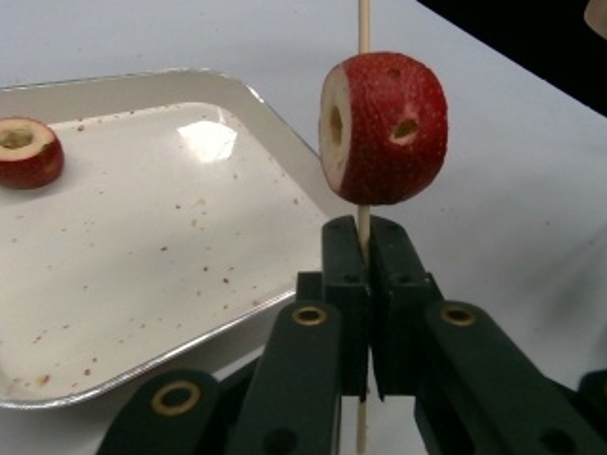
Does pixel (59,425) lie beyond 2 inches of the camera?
Yes.
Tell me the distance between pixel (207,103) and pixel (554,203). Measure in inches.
Roughly 8.8 inches.
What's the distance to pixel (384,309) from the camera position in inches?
Roughly 3.0 inches.
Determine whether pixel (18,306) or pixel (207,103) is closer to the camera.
Pixel (18,306).
